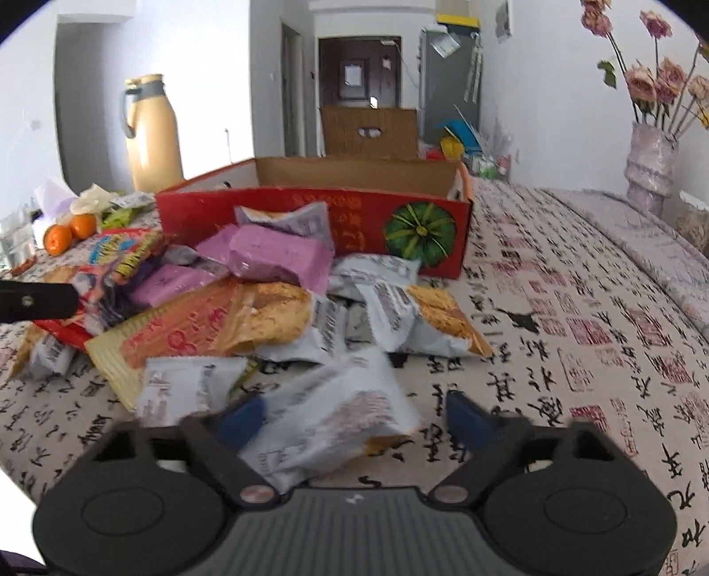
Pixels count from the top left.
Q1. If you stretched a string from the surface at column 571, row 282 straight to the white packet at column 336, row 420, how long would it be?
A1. roughly 274 mm

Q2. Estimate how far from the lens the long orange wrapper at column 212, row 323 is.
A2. Roughly 197 mm from the viewpoint.

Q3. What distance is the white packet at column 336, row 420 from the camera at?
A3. That's 126 mm.

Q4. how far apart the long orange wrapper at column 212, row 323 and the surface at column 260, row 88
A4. 3120 mm or so.

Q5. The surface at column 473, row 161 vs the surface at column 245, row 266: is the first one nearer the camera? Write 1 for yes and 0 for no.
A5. 0

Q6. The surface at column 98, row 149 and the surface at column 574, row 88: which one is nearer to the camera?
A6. The surface at column 574, row 88, by the look of it.

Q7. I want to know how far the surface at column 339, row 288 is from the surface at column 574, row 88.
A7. Around 1400 mm, point to point.

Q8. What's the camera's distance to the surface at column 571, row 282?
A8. Roughly 272 mm.

